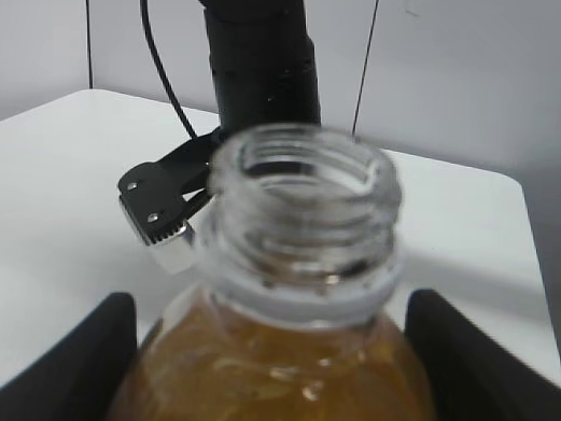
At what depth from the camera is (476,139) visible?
62.2 cm

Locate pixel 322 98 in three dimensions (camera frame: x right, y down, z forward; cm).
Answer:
(5.2, -13.9, 65.1)

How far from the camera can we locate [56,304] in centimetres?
34.4

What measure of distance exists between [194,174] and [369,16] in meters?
0.377

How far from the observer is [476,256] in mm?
457

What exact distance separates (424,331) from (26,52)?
65.4 cm

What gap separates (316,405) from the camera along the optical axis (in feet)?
0.256

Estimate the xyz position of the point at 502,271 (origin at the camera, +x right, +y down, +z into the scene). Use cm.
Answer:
(17.8, 4.9, 44.1)

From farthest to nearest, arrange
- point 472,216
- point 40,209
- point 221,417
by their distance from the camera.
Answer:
point 472,216 → point 40,209 → point 221,417

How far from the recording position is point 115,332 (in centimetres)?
10.4

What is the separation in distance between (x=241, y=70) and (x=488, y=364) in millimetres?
232

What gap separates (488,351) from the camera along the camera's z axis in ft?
0.310

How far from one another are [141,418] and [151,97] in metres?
0.678

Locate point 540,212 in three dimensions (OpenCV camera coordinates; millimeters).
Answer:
(302, 2, 636)

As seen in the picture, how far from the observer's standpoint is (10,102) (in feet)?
2.067

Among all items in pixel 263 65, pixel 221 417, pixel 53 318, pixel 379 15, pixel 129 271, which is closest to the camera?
pixel 221 417

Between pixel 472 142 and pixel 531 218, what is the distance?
11.5cm

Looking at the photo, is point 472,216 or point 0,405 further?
point 472,216

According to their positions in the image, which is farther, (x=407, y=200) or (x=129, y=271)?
(x=407, y=200)

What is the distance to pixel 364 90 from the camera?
0.635 meters

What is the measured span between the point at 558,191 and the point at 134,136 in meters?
0.484

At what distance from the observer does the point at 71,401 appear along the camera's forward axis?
3.31 inches

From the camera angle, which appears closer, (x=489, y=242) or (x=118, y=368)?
(x=118, y=368)
